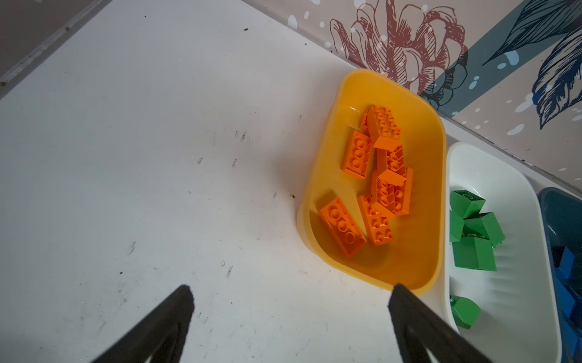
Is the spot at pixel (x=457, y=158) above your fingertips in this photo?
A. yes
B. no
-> A
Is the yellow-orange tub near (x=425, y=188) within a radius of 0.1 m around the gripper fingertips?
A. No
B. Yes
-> A
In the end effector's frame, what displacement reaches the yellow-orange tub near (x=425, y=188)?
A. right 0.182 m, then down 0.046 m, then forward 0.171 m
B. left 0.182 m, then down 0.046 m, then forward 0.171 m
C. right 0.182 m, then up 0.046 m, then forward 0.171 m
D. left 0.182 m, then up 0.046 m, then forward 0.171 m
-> A
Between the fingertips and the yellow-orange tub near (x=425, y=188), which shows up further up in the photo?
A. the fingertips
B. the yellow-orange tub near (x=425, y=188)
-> B
